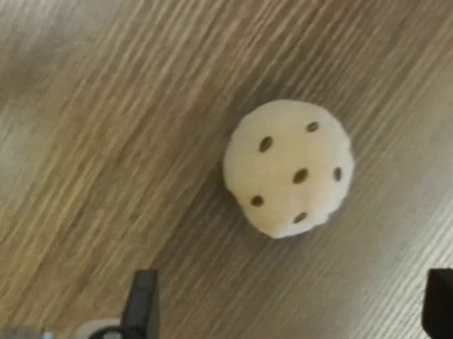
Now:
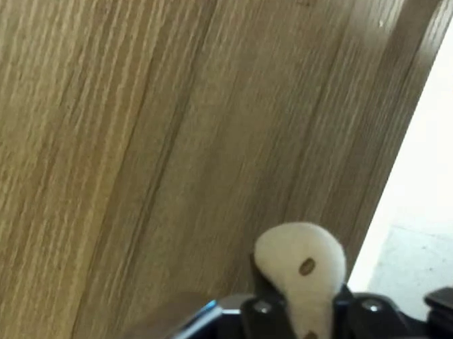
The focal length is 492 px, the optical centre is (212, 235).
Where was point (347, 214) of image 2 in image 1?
out of view
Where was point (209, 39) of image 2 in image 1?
out of view
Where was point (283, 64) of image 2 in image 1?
out of view
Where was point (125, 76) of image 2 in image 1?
out of view
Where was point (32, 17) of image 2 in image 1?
out of view
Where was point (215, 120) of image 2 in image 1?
out of view
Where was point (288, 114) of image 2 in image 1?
out of view
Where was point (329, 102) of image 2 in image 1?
out of view
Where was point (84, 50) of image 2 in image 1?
out of view
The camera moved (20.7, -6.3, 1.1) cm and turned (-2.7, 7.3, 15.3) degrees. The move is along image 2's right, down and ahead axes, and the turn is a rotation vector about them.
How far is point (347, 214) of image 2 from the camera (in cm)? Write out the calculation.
Same point in image 1: out of view, so can't triangulate
Depth ≈ 30.6 cm
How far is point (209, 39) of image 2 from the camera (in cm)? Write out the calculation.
Same point in image 1: out of view, so can't triangulate
Depth ≈ 25.1 cm
